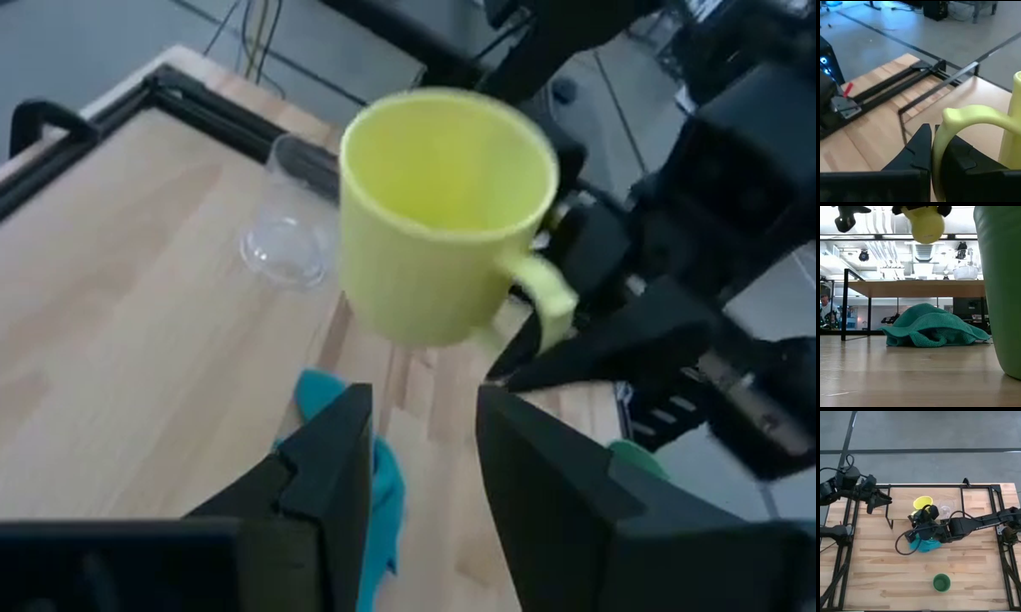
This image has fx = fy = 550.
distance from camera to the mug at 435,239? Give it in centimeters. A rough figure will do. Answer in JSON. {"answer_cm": 20}
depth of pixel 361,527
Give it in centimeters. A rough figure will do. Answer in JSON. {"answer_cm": 8}
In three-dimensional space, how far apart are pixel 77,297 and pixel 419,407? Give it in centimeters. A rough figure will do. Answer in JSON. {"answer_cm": 36}
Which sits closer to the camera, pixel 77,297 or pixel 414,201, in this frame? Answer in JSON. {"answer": "pixel 414,201"}
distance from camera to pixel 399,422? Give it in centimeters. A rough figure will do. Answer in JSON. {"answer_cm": 55}
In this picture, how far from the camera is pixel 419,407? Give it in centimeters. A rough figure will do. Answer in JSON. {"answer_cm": 58}
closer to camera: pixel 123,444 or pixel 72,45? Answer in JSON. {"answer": "pixel 123,444"}
